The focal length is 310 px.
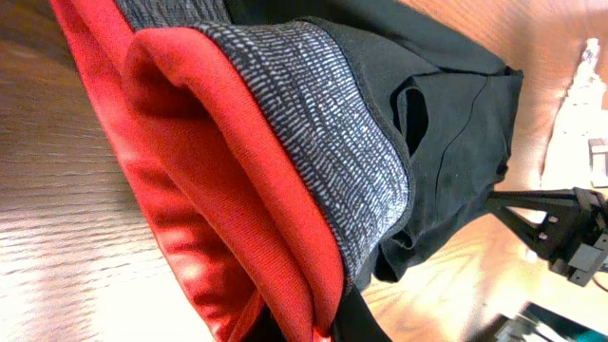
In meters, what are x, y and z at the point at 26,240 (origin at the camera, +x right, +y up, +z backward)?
(-0.109, -0.027, -0.119)

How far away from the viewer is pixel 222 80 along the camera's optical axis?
6.7 centimetres

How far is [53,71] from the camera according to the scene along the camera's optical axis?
11.3 centimetres

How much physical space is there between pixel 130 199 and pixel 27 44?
68mm

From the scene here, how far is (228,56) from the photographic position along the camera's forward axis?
69mm

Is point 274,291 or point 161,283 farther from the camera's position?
point 161,283

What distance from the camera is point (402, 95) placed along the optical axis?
0.239 m

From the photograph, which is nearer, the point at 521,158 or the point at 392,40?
the point at 392,40

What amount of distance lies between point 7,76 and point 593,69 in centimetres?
94.8

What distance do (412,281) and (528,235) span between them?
135mm

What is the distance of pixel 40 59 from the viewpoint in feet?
0.362

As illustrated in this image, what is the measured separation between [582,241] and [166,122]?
0.375 m

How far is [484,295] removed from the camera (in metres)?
0.552

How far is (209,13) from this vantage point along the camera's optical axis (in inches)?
5.66

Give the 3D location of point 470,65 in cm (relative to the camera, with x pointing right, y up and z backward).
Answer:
(17.5, 11.4, -32.7)

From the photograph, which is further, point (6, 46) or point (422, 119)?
point (422, 119)

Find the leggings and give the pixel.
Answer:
(446, 123)

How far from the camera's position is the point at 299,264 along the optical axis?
0.243 ft
